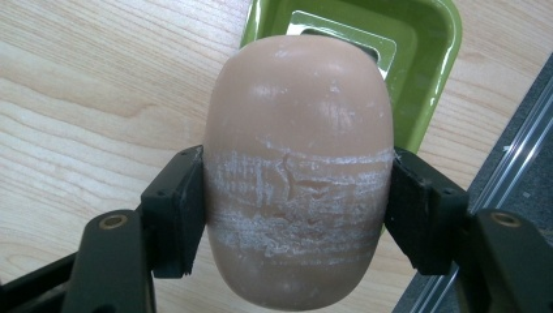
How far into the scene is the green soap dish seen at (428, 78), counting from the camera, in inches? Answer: 5.3 in.
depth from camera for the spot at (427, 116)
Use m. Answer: 0.133 m.
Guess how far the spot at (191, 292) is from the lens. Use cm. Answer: 19.3 cm.
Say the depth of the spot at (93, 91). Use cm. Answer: 15.5 cm.
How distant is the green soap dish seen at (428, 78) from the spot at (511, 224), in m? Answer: 0.090 m.
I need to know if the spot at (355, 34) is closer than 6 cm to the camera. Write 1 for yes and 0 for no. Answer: 0
